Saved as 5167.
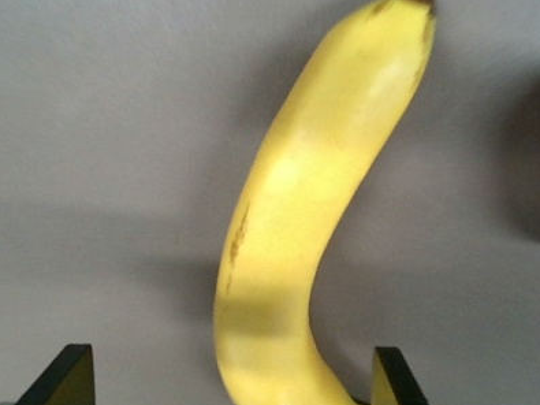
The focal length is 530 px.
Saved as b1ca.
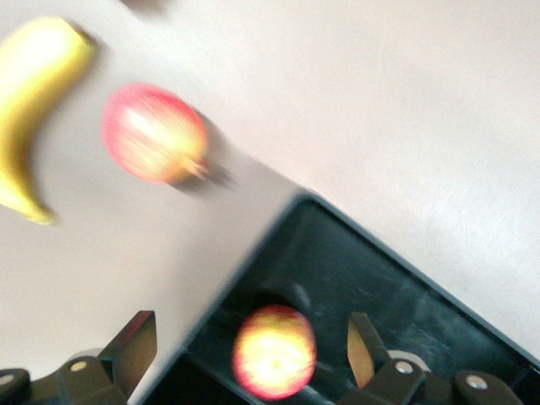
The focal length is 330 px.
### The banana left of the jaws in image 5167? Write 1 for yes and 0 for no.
0

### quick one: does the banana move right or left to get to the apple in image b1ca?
Right.

